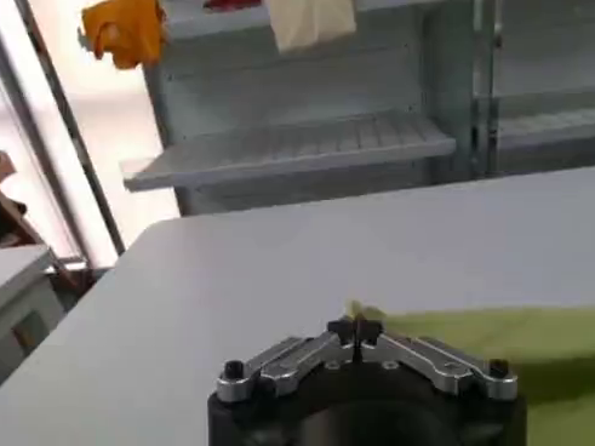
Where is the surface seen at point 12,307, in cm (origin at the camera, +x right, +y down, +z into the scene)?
(-37.4, 11.2, 55.5)

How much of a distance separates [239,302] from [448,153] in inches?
31.29

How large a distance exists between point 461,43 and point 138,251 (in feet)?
2.69

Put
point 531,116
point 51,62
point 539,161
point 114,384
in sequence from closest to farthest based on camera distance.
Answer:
1. point 114,384
2. point 51,62
3. point 531,116
4. point 539,161

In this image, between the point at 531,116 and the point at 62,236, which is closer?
the point at 531,116

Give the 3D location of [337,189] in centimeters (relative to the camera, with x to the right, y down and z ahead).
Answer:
(14.8, -12.1, 145.3)

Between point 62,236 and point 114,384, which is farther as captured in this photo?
point 62,236

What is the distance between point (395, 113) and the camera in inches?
52.69

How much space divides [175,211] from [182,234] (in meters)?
1.20

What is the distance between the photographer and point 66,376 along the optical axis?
0.35m

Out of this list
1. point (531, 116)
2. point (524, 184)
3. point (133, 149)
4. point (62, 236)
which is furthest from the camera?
point (62, 236)

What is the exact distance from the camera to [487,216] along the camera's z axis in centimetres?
47.8

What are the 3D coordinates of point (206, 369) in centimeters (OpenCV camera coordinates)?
(-7.3, 11.9, 33.1)

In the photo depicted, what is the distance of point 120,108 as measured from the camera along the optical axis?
1.58 m

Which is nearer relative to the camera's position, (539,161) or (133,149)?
(539,161)

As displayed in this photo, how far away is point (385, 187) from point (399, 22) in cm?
53.6

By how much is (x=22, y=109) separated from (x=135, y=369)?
5.905ft

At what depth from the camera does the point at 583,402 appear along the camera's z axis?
0.23m

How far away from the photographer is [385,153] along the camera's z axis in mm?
1035

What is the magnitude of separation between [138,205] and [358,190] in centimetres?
93.2

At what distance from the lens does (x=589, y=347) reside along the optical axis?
247 millimetres

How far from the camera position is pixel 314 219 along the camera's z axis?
1.808 feet

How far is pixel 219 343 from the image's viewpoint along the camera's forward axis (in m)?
0.36
